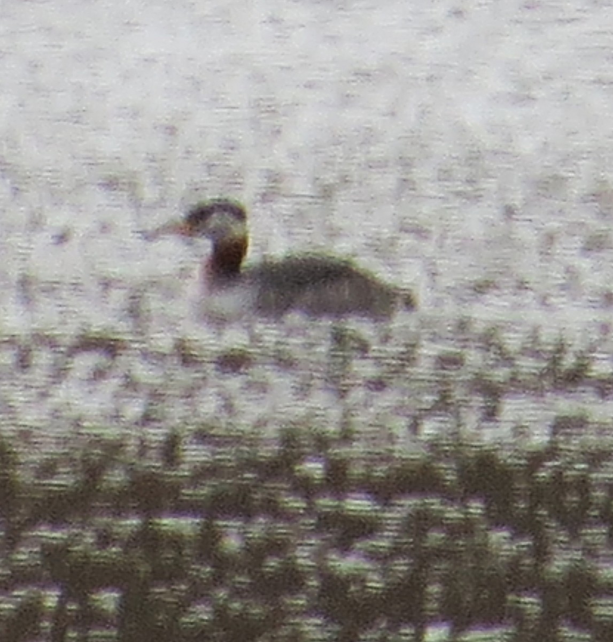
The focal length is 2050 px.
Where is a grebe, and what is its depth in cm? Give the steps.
Location: (281, 274)
Edge pixels: (154, 230), (410, 308)
Size in pixels = sqrt((410 - 154)^2 + (308 - 230)^2) = 268 px
Real size ≈ 39.0 cm
Depth = focal length * real size / size in pixels = 2050 * 39.0 / 268 = 298.3 cm
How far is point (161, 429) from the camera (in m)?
2.89
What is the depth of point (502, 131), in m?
3.21
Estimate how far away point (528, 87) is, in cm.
329.4
